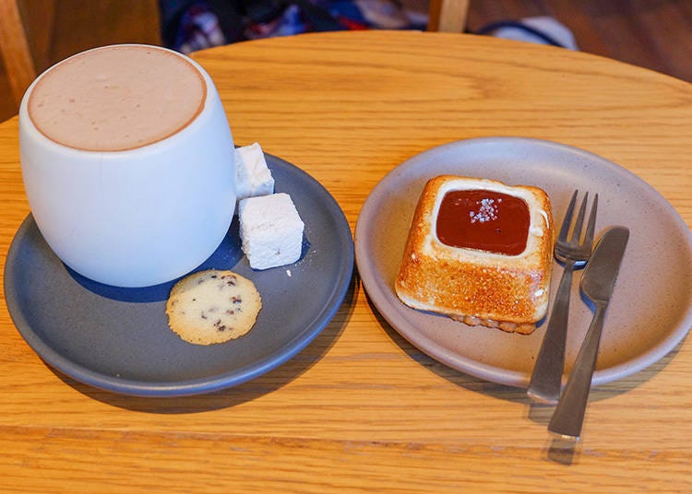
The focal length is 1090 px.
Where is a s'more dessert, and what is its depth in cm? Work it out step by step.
Position in the image: (480, 252)
Endpoints: (413, 216), (548, 291)
Size in the image = √((548 − 413)² + (291 − 216)²) = 154 px
True size ≈ 7.7 cm
Depth = focal length × true size ÷ size in the image = 1090 × 7.7 ÷ 154 = 54.5 cm
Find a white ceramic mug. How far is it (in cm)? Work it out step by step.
Position in the image: (132, 191)
Endpoints: (29, 200), (233, 180)
Size in the image = √((233 − 29)² + (200 − 180)²) = 205 px
True size ≈ 9.5 cm
Depth = focal length × true size ÷ size in the image = 1090 × 9.5 ÷ 205 = 50.5 cm
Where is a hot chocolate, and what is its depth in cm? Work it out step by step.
Position in the image: (116, 99)
Endpoints: (28, 108), (205, 86)
Size in the image = √((205 − 28)² + (108 − 86)²) = 178 px
True size ≈ 8.3 cm
Depth = focal length × true size ÷ size in the image = 1090 × 8.3 ÷ 178 = 50.8 cm
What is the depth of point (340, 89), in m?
0.690
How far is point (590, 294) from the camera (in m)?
0.549
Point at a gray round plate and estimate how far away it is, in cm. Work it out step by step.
Position in the image: (140, 318)
Endpoints: (24, 337), (351, 274)
Size in the image = √((351 − 24)² + (337 − 274)²) = 333 px
True size ≈ 16.2 cm
Depth = focal length × true size ÷ size in the image = 1090 × 16.2 ÷ 333 = 53.0 cm
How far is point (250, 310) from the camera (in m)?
0.538
